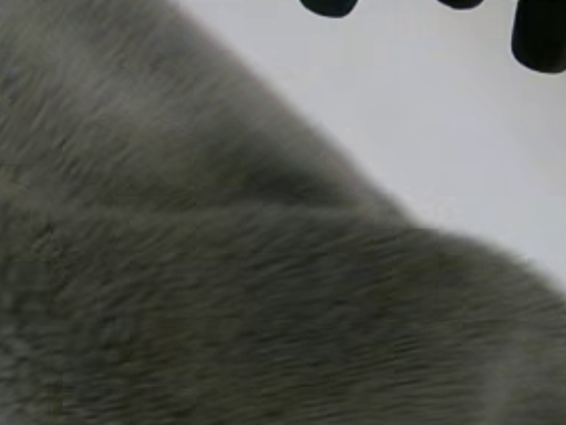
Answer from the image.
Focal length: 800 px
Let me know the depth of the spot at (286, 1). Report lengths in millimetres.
448 millimetres
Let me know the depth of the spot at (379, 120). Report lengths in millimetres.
421 millimetres
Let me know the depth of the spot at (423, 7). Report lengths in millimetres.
553 millimetres
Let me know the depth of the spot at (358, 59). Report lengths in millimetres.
450 millimetres
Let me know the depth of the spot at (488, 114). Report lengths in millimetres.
506 millimetres
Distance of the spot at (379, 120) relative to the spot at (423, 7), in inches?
6.6 inches
